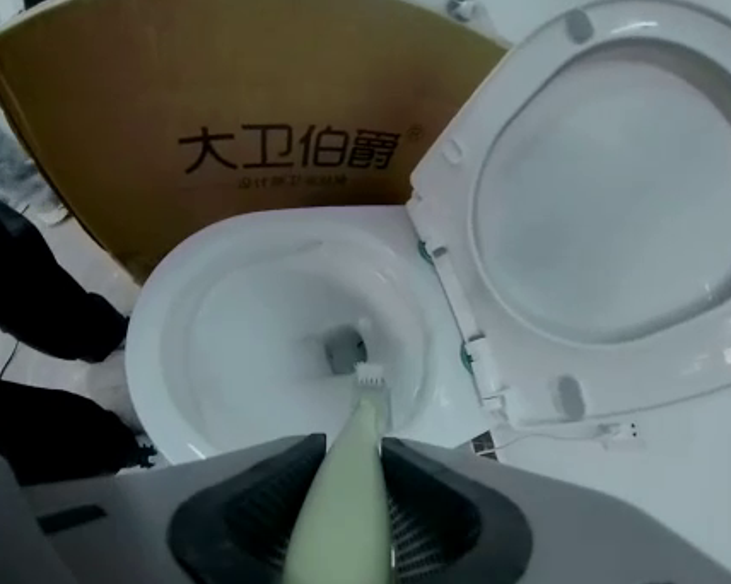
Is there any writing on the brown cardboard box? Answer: Yes, it has dark Chinese characters printed on it.
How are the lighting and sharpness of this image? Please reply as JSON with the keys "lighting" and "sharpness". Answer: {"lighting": "somewhat dim, with a cool tint", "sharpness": "slightly soft"}
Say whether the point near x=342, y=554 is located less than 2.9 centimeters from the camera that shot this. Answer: no
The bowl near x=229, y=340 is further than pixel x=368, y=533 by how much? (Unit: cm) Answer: Close to 26.4 centimeters.
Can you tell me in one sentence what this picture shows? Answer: A gripper holds a pale green brush-like tool over an open white toilet, with a large brown cardboard box behind it and someone's dark-clothed legs or feet at the left.
